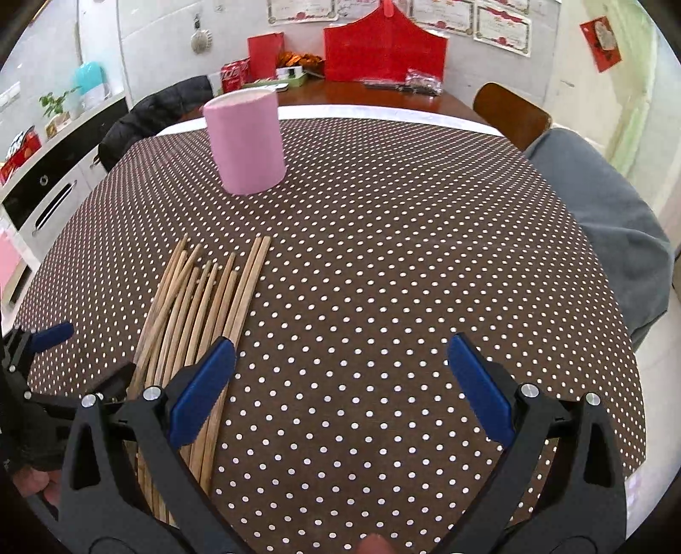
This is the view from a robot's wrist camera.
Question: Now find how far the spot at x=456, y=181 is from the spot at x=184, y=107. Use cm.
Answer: about 82.8 cm

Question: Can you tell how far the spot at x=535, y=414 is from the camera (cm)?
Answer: about 5.1 cm

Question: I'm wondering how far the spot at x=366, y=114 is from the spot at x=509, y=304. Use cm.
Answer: about 43.2 cm

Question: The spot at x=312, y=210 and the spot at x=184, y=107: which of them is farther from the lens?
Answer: the spot at x=184, y=107

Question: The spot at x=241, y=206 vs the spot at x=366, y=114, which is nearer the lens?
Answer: the spot at x=241, y=206

